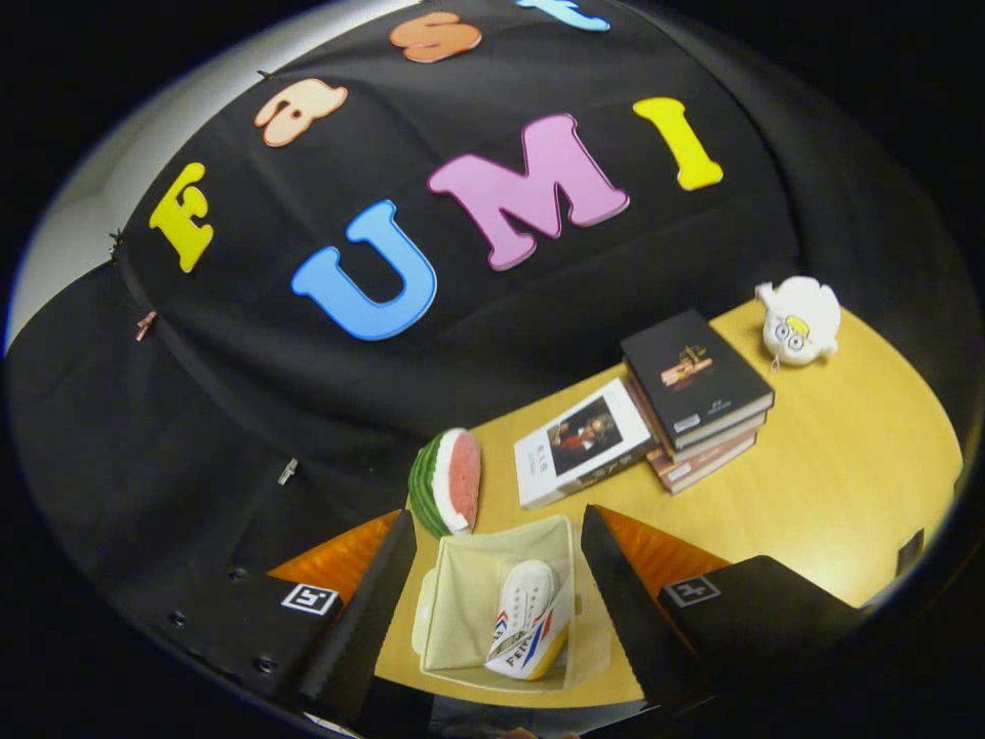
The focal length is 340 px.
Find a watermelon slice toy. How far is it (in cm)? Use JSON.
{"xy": [446, 482], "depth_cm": 61.8}
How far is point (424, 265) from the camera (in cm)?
73.6
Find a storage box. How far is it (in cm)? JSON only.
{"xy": [459, 600], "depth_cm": 38.3}
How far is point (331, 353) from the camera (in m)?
0.86
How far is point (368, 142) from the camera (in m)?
0.53
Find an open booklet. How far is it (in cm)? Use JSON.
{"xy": [580, 441], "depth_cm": 58.6}
